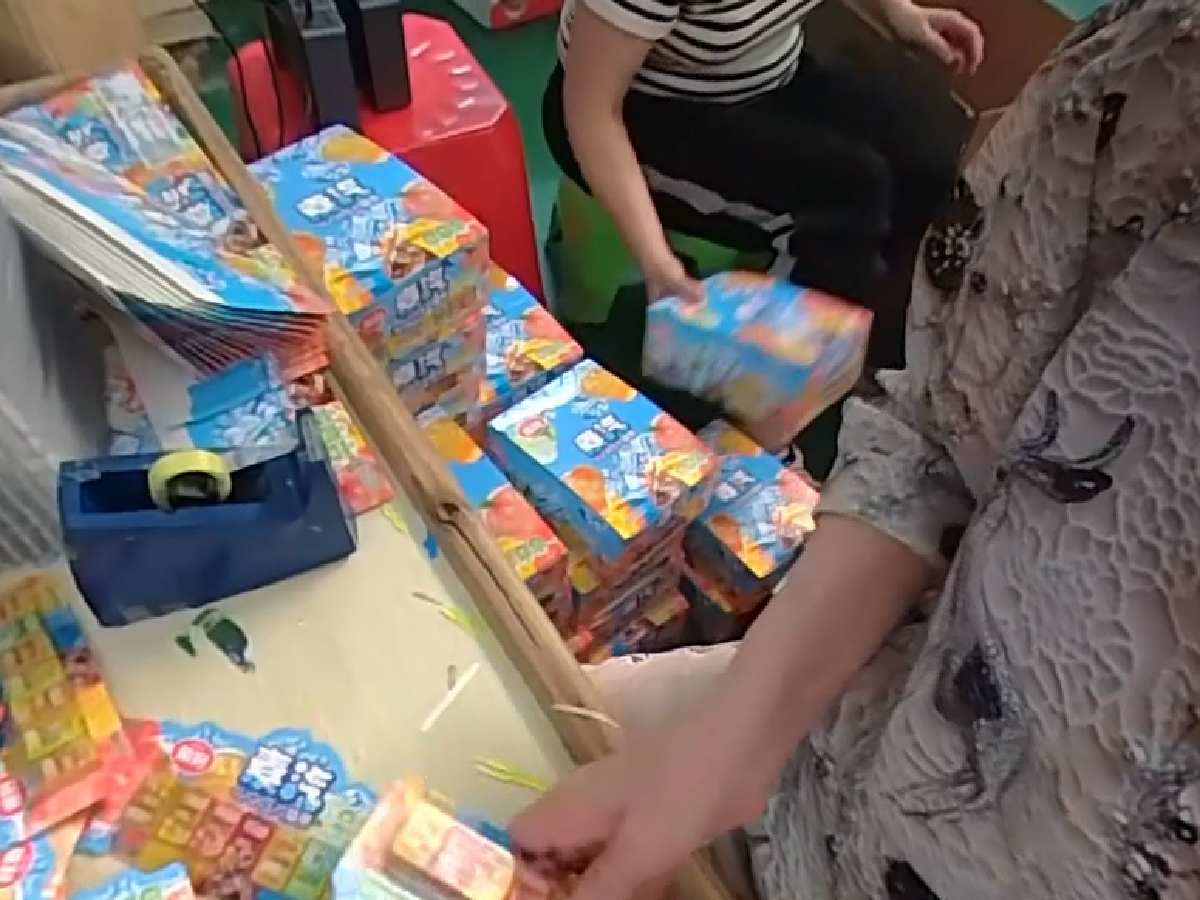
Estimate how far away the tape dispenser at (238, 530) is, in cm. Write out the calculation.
Endpoints: (67, 549), (339, 489)
True size ≈ 14.6 cm
Size in the image = √((339 − 67)² + (549 − 489)²) = 279 px
Focal length ≈ 890 px
Depth = focal length × true size / size in the image = 890 × 14.6 / 279 = 46.6 cm
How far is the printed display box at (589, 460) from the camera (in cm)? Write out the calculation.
Endpoints: (526, 398), (686, 523)
True size ≈ 21.7 cm
Size in the image = √((686 − 526)² + (523 − 398)²) = 203 px
Depth = focal length × true size / size in the image = 890 × 21.7 / 203 = 95.1 cm
